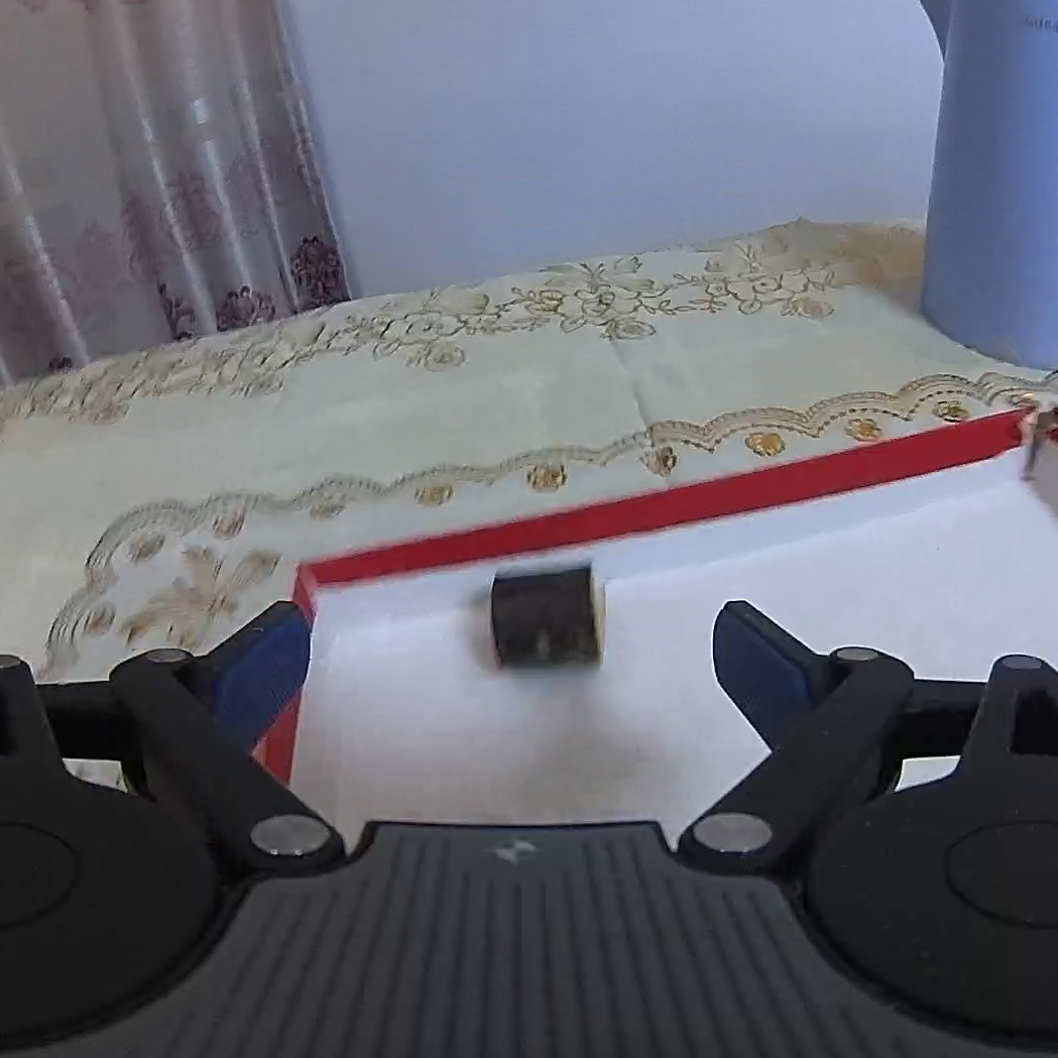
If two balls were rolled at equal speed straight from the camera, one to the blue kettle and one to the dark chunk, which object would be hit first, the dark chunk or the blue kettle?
the dark chunk
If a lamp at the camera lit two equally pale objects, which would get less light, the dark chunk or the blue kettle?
the blue kettle
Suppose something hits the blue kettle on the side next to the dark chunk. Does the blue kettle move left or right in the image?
right
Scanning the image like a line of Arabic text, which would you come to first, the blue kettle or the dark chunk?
the blue kettle
